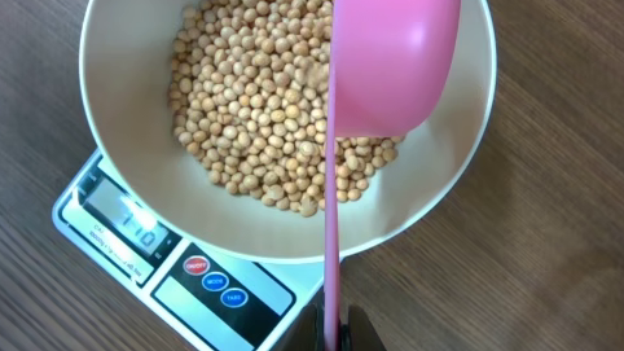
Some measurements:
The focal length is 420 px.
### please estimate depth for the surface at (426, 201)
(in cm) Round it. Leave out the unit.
17

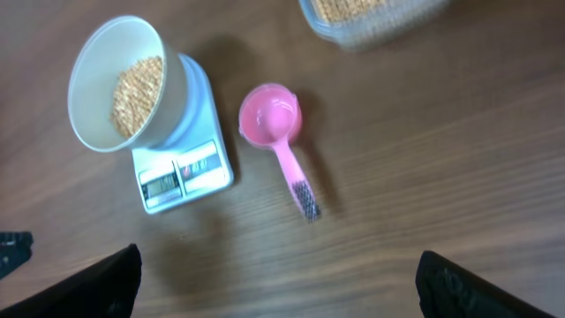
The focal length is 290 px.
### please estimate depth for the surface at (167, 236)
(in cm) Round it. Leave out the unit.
41

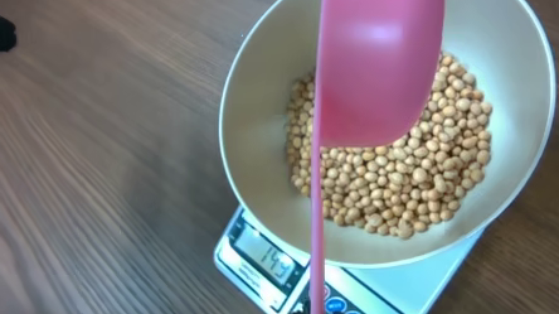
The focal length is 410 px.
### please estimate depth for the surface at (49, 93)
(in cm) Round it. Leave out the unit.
48

